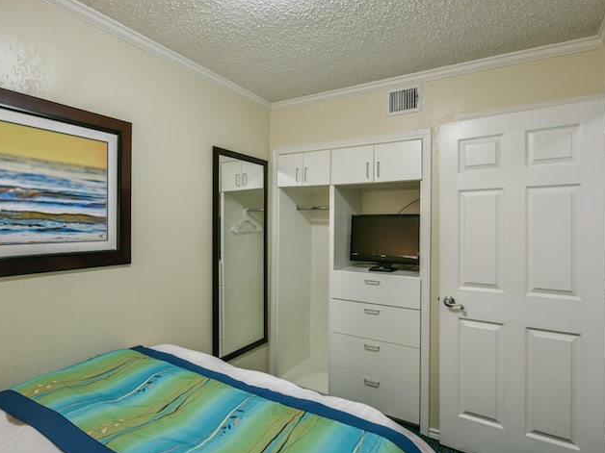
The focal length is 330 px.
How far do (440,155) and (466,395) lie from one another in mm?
1595

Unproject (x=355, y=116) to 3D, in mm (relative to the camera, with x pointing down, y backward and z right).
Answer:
(-894, -2698, 428)

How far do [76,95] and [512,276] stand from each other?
264cm

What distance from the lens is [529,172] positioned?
1959 millimetres

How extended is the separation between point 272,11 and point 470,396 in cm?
258

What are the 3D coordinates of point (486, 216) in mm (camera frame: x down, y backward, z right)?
(-61, -2086, 1161)

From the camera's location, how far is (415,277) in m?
2.42

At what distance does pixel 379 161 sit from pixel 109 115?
5.90 feet

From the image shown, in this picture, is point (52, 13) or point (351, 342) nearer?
point (52, 13)

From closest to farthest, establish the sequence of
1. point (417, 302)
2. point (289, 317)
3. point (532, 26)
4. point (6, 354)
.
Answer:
point (6, 354) < point (532, 26) < point (417, 302) < point (289, 317)

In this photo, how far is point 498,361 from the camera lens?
206cm

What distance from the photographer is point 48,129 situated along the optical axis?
157cm

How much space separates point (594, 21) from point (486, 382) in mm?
2156

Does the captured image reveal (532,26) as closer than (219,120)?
Yes

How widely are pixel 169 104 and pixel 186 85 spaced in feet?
0.73

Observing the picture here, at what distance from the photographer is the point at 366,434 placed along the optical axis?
1.13 metres

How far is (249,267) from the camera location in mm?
2841

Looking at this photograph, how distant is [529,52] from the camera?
208 centimetres

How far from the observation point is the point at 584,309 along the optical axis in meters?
1.83

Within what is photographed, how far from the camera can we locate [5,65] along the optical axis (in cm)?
146

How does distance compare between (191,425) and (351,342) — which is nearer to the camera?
(191,425)

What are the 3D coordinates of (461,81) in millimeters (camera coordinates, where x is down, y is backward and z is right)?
(-1012, -2306, 1109)

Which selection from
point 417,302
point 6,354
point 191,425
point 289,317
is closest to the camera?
point 191,425
